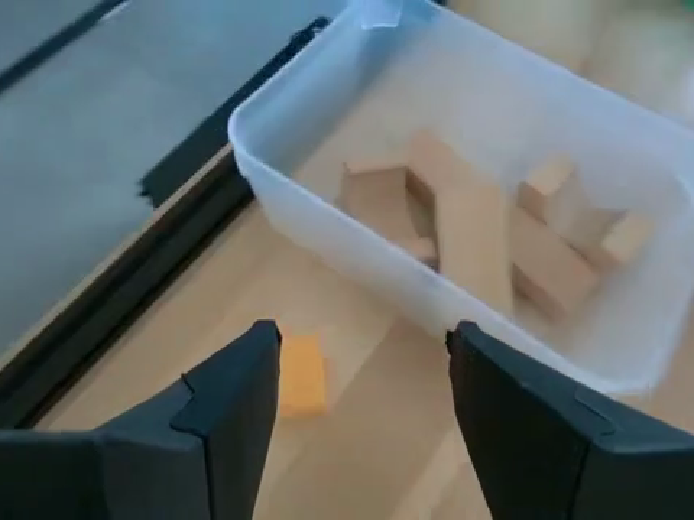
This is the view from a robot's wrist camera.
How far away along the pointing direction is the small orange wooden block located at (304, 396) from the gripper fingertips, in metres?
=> Around 0.069 m forward.
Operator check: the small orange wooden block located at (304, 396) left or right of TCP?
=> Easy: left.
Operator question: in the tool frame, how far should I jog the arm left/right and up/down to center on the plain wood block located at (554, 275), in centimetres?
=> The sideways and vertical offset from the gripper's axis to the plain wood block located at (554, 275) is 10.4 cm to the right and 2.7 cm down.
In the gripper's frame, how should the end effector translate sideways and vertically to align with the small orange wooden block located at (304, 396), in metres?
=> Move the gripper 0.017 m to the left and 0.063 m down.
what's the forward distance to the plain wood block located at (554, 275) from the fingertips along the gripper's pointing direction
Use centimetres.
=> 11.7 cm forward.
